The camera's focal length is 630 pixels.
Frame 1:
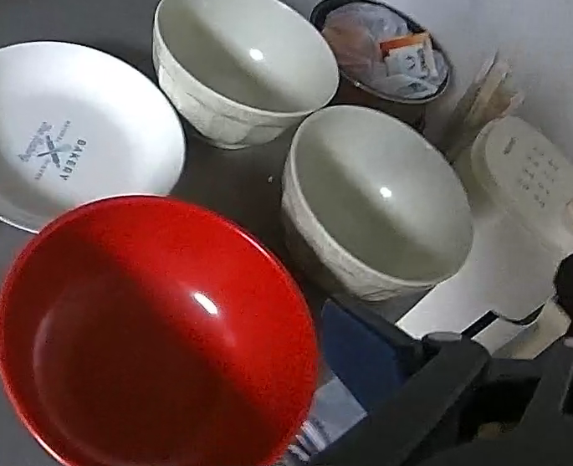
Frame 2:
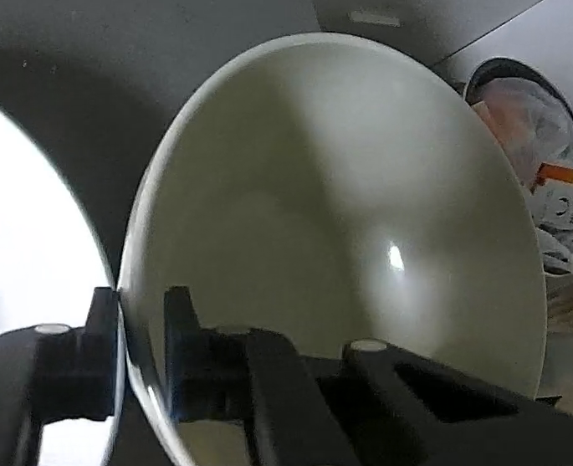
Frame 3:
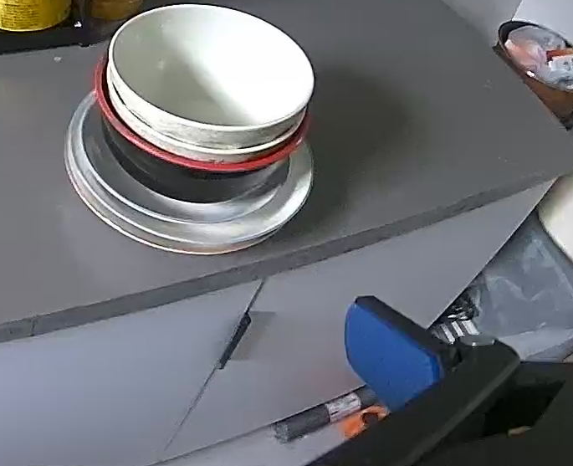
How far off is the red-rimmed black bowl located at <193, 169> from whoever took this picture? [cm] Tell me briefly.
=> Close to 42.2cm.
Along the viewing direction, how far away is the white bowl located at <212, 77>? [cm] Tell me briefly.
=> About 50.8cm.
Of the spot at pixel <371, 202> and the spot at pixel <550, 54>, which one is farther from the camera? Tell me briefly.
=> That's the spot at pixel <550, 54>.
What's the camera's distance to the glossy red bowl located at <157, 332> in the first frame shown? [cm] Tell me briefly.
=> 37.1cm from the camera.
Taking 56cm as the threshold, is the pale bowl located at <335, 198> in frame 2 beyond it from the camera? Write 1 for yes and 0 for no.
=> 0
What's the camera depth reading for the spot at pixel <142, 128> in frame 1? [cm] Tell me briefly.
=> It's about 45.4cm away.
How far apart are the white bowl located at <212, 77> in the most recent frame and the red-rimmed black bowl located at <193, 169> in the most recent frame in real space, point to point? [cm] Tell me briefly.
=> Looks like 12.1cm.
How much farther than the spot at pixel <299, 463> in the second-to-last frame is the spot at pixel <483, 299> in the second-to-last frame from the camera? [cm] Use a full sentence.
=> The spot at pixel <483, 299> in the second-to-last frame is farther by 15.0cm.
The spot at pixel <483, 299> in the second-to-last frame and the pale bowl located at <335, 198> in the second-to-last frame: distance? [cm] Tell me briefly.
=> It comes to 6.6cm.
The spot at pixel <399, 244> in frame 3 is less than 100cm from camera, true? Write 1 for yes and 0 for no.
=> 1
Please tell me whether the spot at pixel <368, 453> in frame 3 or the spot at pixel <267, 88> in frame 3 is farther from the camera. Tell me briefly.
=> The spot at pixel <267, 88> in frame 3 is further.
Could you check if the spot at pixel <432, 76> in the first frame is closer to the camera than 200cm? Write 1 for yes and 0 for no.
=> 1
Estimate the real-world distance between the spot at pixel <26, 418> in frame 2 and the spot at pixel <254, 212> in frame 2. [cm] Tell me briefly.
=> It's about 14.5cm.
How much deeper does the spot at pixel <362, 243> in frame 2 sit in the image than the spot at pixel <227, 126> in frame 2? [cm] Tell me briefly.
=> I'd say 4.7cm.
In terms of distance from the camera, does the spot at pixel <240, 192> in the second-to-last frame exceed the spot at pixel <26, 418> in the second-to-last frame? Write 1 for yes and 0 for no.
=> 1
